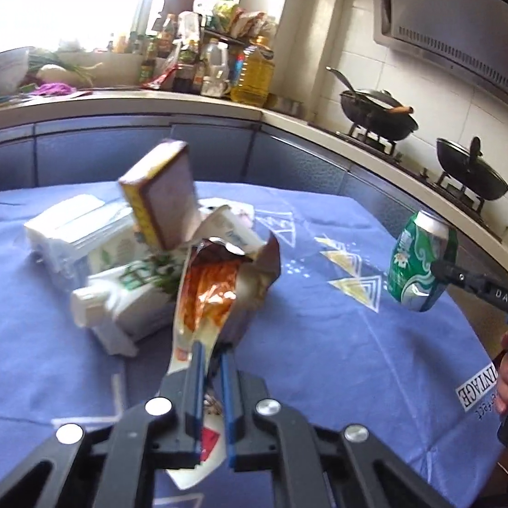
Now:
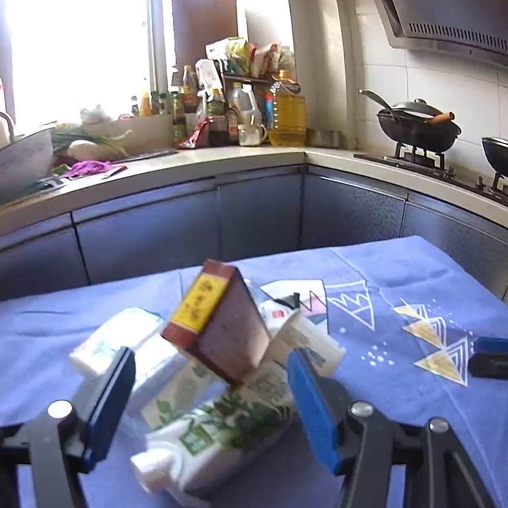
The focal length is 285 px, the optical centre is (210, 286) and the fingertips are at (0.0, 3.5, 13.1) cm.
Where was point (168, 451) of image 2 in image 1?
[106, 286]
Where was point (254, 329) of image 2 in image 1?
[191, 208]
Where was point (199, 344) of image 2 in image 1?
[147, 190]
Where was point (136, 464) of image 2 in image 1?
[76, 294]
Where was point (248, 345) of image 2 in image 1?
[183, 219]
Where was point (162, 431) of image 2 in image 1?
[102, 273]
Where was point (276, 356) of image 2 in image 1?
[205, 235]
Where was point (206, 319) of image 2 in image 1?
[157, 172]
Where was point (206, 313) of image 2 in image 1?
[158, 169]
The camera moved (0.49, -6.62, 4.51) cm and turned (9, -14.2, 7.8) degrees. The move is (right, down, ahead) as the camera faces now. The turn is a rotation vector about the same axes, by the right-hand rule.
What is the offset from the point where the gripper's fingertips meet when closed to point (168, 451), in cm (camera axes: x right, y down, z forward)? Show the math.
In image 1: (106, 286)
Lens distortion: too large to triangulate
Depth ≈ 15.8 cm
Right of the camera ≈ -2.7 cm
Down from the camera ≈ 10.5 cm
From the fingertips = (right, down, depth) − fingertips = (-2.7, 10.5, 15.8) − (0.0, 3.5, 13.1) = (-2.7, 7.0, 2.7) cm
Is that point where the fingertips would close? no
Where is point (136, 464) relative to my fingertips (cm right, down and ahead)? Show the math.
In image 1: (76, 294)
Lens distortion: too large to triangulate
Depth ≈ 14.6 cm
Right of the camera ≈ -4.6 cm
Down from the camera ≈ 11.0 cm
From the fingertips = (right, down, depth) − fingertips = (-4.6, 11.0, 14.6) − (0.0, 3.5, 13.1) = (-4.6, 7.5, 1.5) cm
Is that point where the fingertips would close? no
